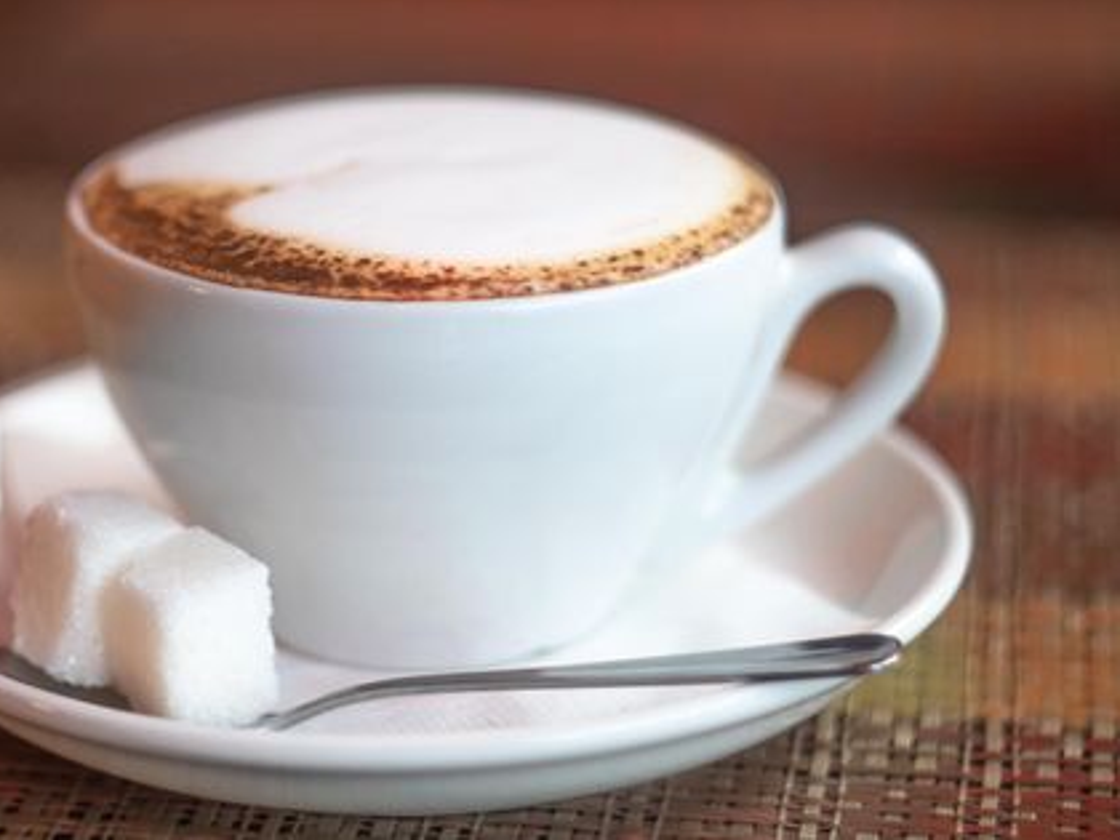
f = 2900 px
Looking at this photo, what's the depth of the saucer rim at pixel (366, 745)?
35.7 centimetres from the camera.
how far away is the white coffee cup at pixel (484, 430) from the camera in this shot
38.8 centimetres or so.
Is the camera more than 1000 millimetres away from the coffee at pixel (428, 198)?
no
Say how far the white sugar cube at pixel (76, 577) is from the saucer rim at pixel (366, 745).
Around 5.4 centimetres, point to point.
